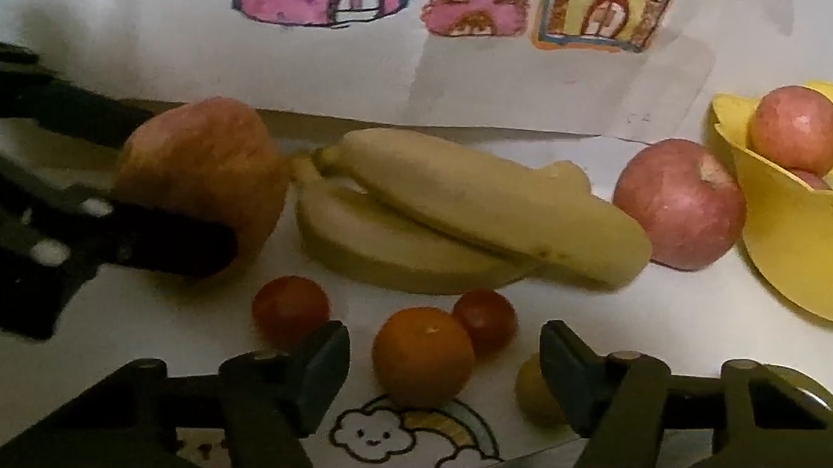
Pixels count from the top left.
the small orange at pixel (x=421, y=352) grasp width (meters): 0.033
